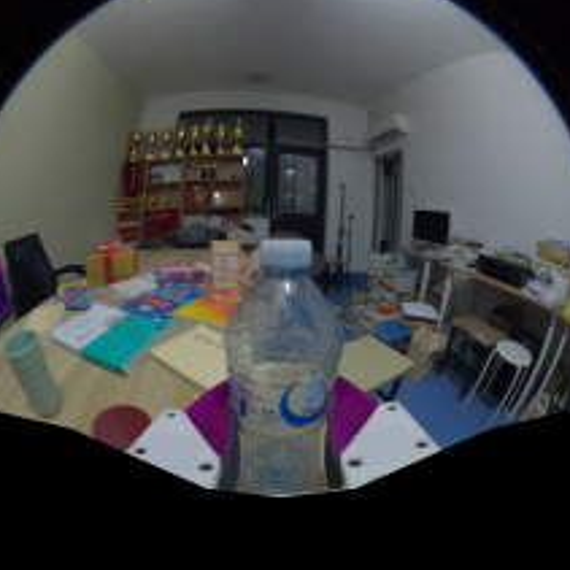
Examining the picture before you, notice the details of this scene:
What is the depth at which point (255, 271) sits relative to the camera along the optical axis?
43.6 cm

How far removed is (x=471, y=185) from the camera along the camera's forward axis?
1514mm

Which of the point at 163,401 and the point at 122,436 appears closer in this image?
the point at 122,436

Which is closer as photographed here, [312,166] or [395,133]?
[395,133]

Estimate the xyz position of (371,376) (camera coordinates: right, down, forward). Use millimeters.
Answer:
(323, 343, 793)

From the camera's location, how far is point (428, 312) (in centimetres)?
176.1

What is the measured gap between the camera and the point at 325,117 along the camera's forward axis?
10.338 ft

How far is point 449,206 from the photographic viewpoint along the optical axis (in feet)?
6.28

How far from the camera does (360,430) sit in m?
0.08

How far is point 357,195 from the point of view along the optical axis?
368.0 centimetres

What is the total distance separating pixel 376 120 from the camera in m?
3.00

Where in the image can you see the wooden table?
(87,387)

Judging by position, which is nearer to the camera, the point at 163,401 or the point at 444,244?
the point at 163,401

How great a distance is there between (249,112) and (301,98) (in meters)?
0.90

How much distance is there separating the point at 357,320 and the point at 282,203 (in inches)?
87.62

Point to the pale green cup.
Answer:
(33, 371)

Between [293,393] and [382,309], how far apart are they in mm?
2088

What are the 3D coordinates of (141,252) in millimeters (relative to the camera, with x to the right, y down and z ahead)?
(-1051, -236, 1494)

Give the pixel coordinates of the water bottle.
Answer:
(285,360)

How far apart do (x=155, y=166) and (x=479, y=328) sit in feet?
13.66
